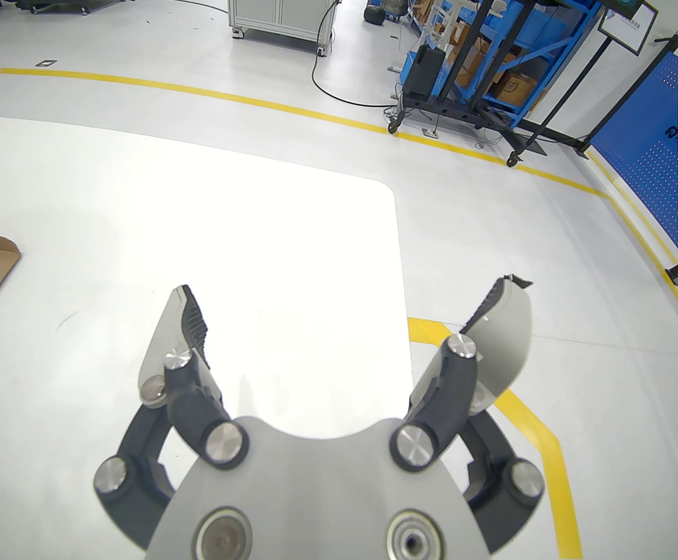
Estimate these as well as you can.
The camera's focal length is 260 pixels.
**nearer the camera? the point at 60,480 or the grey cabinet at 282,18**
The point at 60,480.

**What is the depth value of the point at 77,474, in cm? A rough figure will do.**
~18 centimeters.

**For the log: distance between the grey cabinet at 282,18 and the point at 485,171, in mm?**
~2329 millimeters.

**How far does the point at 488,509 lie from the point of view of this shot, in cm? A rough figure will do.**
~6 centimeters.

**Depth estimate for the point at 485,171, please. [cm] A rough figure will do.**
~171 centimeters.

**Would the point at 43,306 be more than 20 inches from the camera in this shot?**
No.

